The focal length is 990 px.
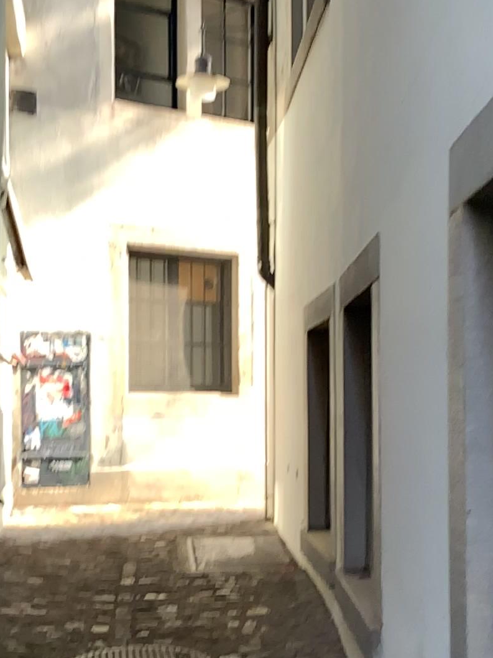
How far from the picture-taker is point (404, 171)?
2718 mm

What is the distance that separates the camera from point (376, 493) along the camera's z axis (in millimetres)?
3503

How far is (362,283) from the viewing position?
3.91 m

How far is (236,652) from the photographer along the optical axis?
166 inches

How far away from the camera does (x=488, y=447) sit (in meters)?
2.06

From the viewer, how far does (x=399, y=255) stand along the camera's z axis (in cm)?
278

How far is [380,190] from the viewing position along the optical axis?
3354 millimetres

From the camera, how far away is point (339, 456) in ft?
14.2
